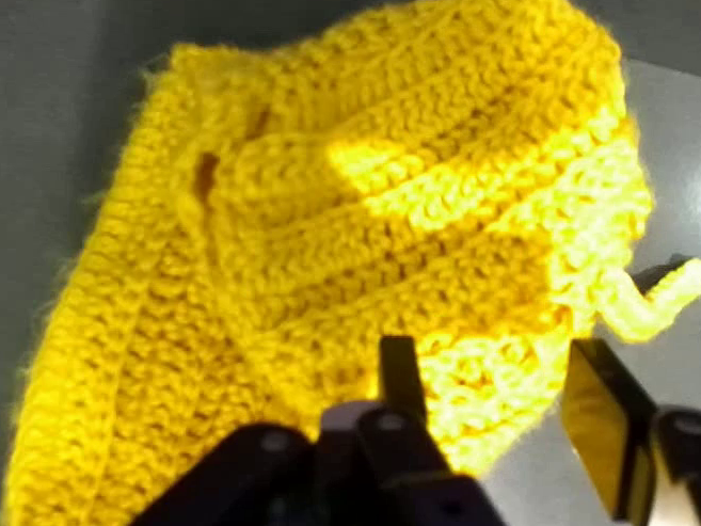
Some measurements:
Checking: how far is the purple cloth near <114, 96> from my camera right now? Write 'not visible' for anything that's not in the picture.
not visible

